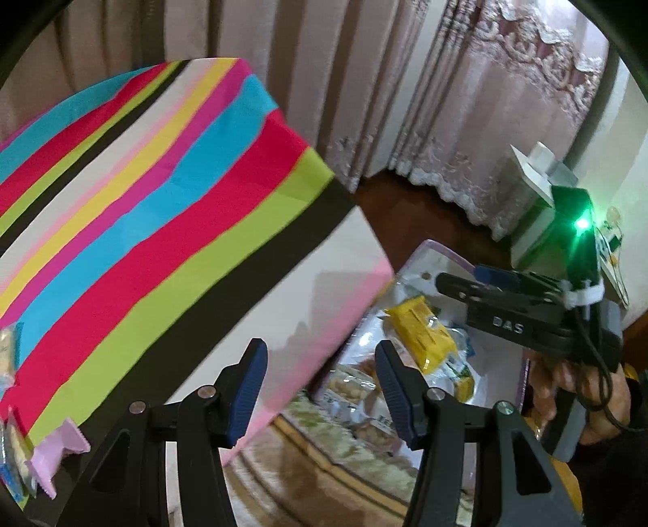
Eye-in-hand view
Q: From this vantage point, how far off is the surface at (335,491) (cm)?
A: 10.9 cm from the camera.
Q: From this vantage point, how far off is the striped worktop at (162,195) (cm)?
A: 25.8 cm from the camera.
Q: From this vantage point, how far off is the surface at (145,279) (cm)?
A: 19.7 cm from the camera.
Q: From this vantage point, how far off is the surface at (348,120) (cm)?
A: 75.6 cm from the camera.
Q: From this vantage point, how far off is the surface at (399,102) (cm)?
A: 100.2 cm from the camera.
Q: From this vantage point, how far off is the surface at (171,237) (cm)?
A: 22.9 cm from the camera.
